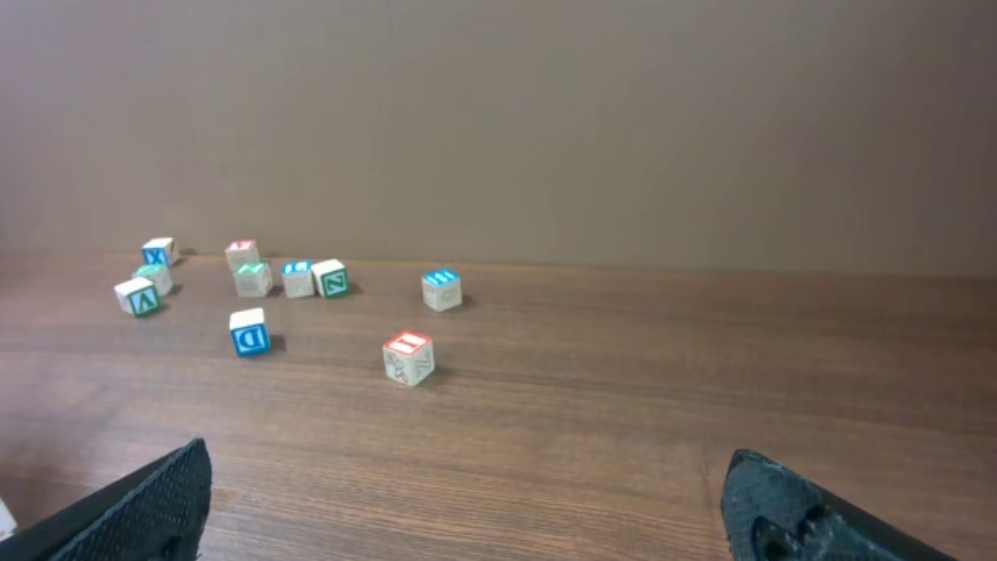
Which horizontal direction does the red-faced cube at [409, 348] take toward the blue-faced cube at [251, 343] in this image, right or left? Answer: Left
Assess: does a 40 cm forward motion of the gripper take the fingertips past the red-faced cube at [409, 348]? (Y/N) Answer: Y
